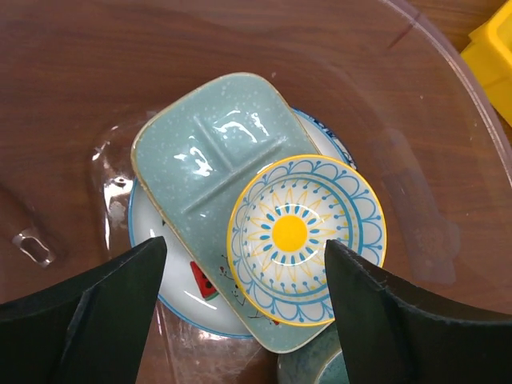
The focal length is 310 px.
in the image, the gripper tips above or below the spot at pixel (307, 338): above
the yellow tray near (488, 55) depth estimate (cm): 35.6
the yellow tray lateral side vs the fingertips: right
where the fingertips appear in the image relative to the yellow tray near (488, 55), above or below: below
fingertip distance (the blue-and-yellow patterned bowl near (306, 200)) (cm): 12.7
